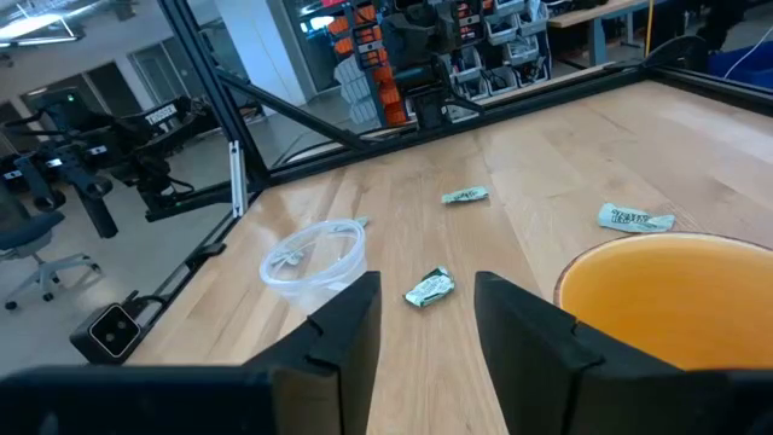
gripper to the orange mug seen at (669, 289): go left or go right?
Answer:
Right, I think.
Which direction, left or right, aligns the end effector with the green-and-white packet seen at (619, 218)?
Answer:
Right for the green-and-white packet seen at (619, 218).
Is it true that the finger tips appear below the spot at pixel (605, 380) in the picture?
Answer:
No.
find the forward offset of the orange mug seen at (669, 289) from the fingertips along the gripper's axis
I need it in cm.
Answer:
5.3 centimetres along the approach axis.
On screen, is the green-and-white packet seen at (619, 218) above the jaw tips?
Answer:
Yes.
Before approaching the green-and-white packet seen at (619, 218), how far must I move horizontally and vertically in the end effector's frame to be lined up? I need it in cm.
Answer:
Move 19.6 centimetres to the right and 6.6 centimetres down.
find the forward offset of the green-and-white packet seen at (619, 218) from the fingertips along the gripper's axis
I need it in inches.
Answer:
Something like 9.2 inches.
